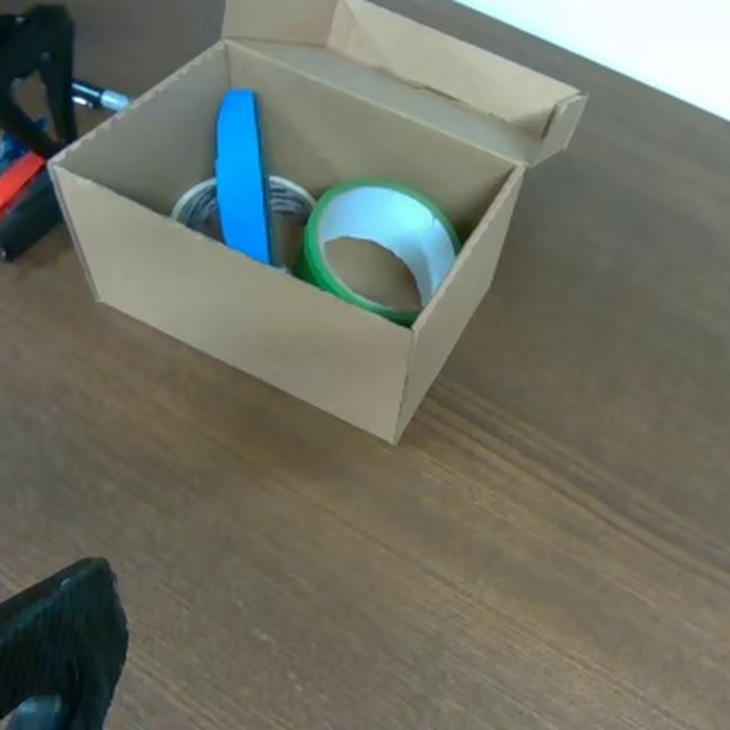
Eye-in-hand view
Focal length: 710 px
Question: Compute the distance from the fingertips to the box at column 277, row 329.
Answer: approximately 26.5 cm

